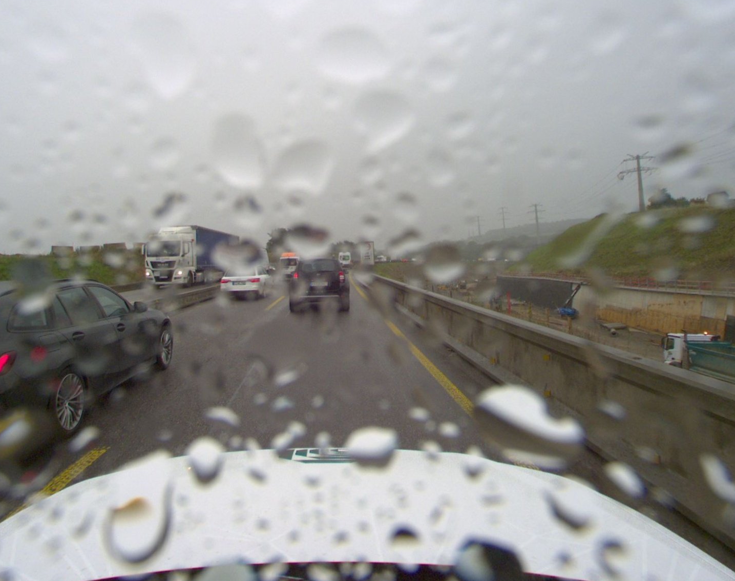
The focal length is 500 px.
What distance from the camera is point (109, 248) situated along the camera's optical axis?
52.9 metres

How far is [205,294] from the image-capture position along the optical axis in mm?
18833

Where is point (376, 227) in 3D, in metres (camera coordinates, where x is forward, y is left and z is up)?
(42.86, -0.39, 5.43)

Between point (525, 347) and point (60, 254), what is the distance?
49.9m

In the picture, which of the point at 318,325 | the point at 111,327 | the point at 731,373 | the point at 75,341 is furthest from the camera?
the point at 731,373

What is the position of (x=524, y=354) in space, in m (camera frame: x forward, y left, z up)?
(5.41, -1.57, -0.63)

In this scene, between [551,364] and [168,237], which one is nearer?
[551,364]

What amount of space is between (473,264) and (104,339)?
17.4 ft

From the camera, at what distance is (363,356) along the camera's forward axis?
26.0 ft

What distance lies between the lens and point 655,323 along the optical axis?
63.3 meters

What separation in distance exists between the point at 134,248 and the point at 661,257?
71.3 metres

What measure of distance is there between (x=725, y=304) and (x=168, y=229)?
168 ft

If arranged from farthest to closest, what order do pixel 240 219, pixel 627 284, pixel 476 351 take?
pixel 627 284 > pixel 240 219 > pixel 476 351

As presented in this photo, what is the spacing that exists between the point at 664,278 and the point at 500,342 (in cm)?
6339

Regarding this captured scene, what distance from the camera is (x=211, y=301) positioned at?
62.5 feet

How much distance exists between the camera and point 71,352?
171 inches

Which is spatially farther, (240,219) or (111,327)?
(240,219)

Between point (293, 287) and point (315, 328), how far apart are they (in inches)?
51.1

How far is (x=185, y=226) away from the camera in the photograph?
32868 millimetres

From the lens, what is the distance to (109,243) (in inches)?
2164

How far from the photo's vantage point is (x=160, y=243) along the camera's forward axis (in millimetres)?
30396

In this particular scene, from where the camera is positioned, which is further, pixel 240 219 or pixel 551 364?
pixel 240 219

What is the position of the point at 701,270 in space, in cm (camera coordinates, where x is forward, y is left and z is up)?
(6204, -3770, 247)
